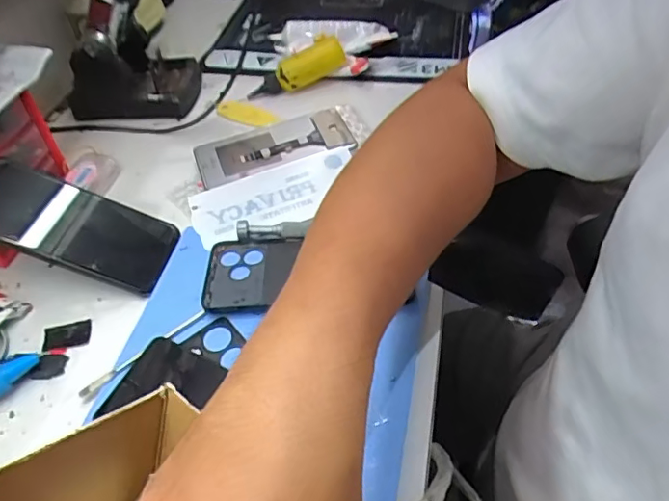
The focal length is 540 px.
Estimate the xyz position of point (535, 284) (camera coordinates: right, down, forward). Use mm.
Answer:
(162, 28, 434)

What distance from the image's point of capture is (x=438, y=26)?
2.386ft

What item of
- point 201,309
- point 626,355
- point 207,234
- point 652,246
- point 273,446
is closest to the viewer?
point 273,446

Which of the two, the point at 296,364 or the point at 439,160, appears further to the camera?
the point at 439,160

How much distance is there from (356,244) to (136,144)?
17.97 inches

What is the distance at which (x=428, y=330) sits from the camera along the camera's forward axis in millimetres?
416

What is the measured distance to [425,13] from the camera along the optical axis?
750 millimetres

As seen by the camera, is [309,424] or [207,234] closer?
[309,424]

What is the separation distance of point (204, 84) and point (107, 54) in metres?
0.124

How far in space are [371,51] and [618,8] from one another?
47.1 centimetres

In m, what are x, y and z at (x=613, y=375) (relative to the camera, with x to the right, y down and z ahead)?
(0.163, 0.073, 0.315)

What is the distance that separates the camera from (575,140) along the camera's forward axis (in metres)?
0.324

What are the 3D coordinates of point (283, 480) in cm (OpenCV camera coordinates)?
(-1.8, 8.0, 18.8)

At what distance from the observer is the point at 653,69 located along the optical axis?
274 millimetres

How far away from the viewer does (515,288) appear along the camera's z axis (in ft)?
1.417

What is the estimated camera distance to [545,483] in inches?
14.31

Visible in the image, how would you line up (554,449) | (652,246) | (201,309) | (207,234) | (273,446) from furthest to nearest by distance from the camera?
1. (207,234)
2. (201,309)
3. (554,449)
4. (652,246)
5. (273,446)

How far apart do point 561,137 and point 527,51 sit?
0.178 ft

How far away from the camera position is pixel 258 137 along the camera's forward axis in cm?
59.1

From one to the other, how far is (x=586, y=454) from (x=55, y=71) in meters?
0.713

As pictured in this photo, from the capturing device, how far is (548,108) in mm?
310

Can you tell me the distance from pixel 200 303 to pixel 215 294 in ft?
0.045

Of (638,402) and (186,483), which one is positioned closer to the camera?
(186,483)
